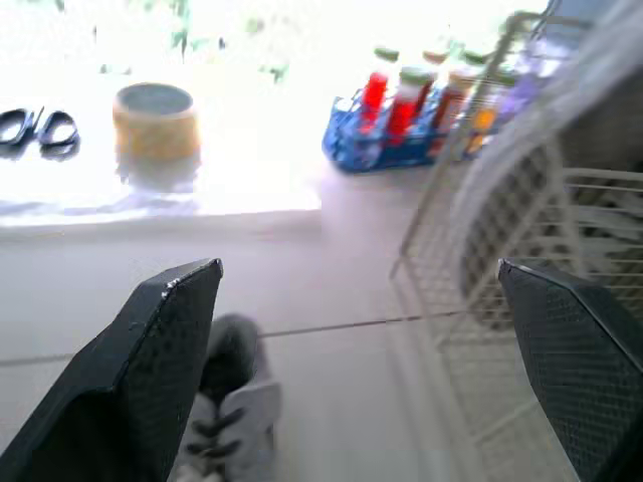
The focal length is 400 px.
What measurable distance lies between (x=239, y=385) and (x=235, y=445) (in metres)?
0.030

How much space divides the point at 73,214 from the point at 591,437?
40.3 centimetres

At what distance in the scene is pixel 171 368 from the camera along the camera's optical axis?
0.070m

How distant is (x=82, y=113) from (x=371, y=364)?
445 millimetres

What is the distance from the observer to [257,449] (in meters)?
0.197

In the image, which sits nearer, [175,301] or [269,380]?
[175,301]

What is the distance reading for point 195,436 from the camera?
189 mm

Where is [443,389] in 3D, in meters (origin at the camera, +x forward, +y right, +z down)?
(0.300, 0.091, 0.112)

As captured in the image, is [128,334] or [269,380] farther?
[269,380]

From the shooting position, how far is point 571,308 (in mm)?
73

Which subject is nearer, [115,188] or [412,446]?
[412,446]

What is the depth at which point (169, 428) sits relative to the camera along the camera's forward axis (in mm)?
70

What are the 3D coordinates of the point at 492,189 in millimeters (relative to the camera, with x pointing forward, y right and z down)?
(221, 94, -29)

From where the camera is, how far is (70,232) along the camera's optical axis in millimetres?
341

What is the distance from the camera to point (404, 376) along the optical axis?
0.303 m

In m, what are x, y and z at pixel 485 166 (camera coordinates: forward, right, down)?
(0.229, 0.094, -0.043)

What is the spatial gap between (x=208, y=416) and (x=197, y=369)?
130 millimetres

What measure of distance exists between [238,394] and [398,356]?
151 millimetres

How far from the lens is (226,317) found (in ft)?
0.771

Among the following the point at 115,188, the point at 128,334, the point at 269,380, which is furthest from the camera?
the point at 115,188

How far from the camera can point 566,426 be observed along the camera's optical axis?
0.074m

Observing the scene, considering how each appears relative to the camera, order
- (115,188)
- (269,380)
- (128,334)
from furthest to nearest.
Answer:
(115,188) → (269,380) → (128,334)

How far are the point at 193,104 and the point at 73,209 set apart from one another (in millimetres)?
179
